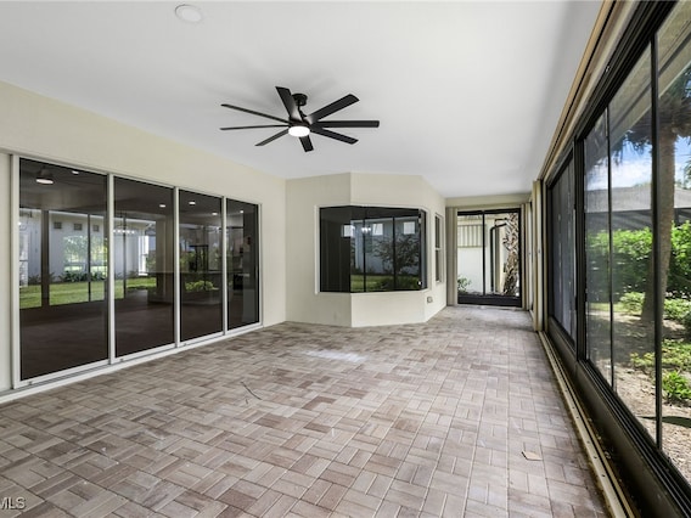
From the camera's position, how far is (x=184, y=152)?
15.4 feet

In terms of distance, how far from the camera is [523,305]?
8587 mm

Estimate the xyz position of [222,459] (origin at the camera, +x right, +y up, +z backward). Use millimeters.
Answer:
(-803, -1294, -2181)

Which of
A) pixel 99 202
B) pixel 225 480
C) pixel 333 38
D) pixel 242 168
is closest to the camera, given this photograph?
pixel 225 480

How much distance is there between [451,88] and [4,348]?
15.9 feet

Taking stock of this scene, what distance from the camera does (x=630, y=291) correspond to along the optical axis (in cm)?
217

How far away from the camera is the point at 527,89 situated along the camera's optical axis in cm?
326

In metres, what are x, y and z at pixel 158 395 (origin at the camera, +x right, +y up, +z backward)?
(-1.77, -1.29, -3.15)

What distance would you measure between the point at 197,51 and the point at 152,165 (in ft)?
7.17

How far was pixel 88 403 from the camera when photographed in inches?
117

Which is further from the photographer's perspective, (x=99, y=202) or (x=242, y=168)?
(x=242, y=168)

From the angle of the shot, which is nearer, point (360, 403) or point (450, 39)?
point (450, 39)

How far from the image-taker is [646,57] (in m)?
1.93

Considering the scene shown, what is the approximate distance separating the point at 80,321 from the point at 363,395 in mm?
3217

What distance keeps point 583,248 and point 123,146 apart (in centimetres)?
508

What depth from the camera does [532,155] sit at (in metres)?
5.29

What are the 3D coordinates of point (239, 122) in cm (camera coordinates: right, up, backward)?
(-125, 159, -393)

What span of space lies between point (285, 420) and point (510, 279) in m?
8.29

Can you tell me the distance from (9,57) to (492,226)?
10.2 m

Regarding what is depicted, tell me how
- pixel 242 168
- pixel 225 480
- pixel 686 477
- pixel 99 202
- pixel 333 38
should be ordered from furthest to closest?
pixel 242 168, pixel 99 202, pixel 333 38, pixel 225 480, pixel 686 477

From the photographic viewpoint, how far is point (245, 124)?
13.2 ft

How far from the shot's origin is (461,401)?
10.2 ft

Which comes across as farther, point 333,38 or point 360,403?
point 360,403
